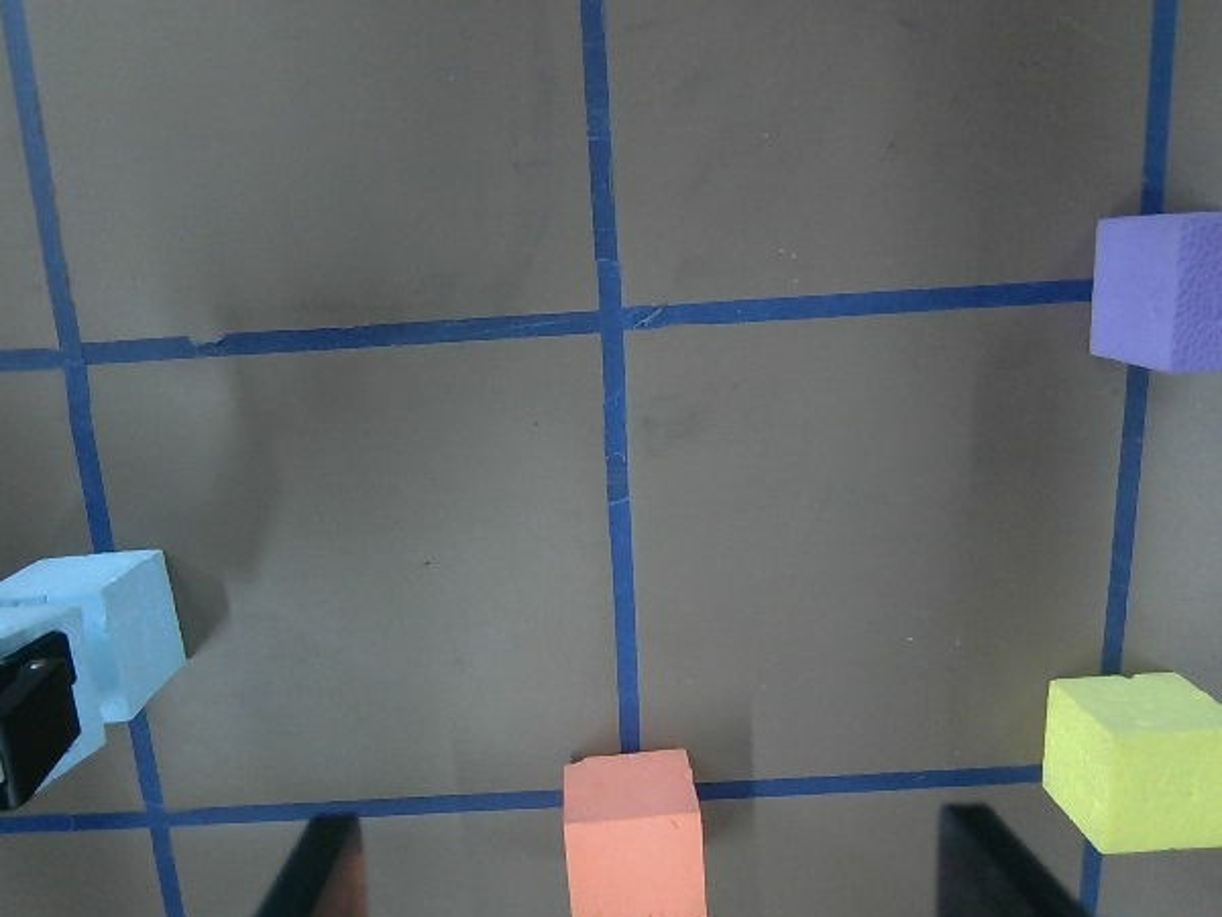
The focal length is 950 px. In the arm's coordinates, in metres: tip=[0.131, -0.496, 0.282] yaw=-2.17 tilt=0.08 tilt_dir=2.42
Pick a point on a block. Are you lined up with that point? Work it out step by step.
Block: at (636, 860)
Where the gripper would land: (606, 497)
Offset right in the picture: about 0.009 m
Offset up in the picture: about -0.155 m
Picture right, in the arm's axes = (cos(yaw), sin(yaw)) = (cos(-2.17), sin(-2.17)) = (-0.564, -0.826)
Picture up, in the arm's axes = (-sin(yaw), cos(yaw)) = (0.826, -0.564)
Move = offset right * picture right + offset up * picture up = 0.009 * (-0.564, -0.826) + (-0.155) * (0.826, -0.564) = (-0.133, 0.080) m
Target = tip + move = (0.131, -0.496) + (-0.133, 0.080) = (-0.002, -0.416) m
Length of the move = sqrt((-0.133)^2 + 0.080^2) = 0.155 m
Lined up (within 0.02 m)? 0.155 >= 0.02, so no
